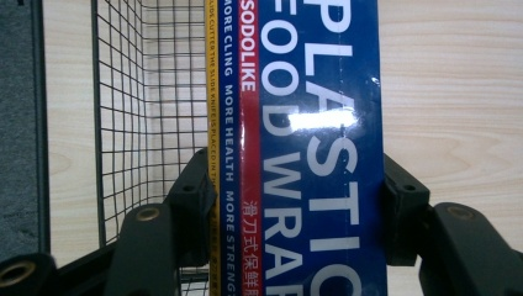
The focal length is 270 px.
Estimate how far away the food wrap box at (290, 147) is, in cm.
6.8
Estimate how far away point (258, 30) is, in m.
0.07
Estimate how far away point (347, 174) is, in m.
0.07
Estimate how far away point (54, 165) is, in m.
0.22
